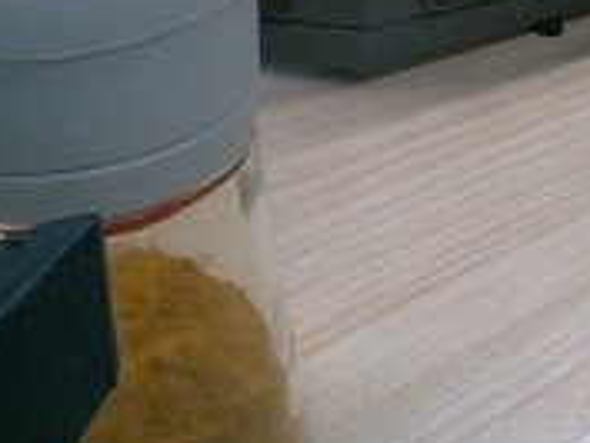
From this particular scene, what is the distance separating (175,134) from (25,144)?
0.020 metres

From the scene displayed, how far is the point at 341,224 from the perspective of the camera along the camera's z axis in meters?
0.247

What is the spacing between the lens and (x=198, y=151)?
11.4 centimetres

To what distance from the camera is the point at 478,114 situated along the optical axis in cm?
30.5

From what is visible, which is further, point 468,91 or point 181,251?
point 468,91

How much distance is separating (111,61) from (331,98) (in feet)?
0.744

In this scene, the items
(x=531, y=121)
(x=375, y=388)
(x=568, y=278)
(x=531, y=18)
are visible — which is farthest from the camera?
(x=531, y=18)

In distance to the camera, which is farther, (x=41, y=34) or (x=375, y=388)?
(x=375, y=388)

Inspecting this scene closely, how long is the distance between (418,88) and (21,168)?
0.808 feet

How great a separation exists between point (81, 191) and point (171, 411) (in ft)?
0.159

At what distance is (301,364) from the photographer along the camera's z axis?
19.9 cm

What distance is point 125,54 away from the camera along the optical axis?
0.323 ft

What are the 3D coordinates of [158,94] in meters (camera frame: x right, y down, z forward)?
(-0.019, -0.018, 0.104)

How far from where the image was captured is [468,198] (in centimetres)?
25.8

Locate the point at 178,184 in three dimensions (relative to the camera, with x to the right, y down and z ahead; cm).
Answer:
(-1.8, -0.6, 11.5)

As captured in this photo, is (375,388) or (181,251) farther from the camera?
(375,388)

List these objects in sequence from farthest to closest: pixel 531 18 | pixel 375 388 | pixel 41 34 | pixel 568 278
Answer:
pixel 531 18 → pixel 568 278 → pixel 375 388 → pixel 41 34

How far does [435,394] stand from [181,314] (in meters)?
0.088

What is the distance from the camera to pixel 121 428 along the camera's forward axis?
134mm

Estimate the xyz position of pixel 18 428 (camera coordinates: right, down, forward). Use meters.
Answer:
(-0.027, 0.021, 0.076)

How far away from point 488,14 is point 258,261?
0.270 meters

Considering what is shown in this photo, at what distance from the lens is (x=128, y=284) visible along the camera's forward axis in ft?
0.401

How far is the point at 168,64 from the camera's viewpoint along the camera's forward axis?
0.102 meters
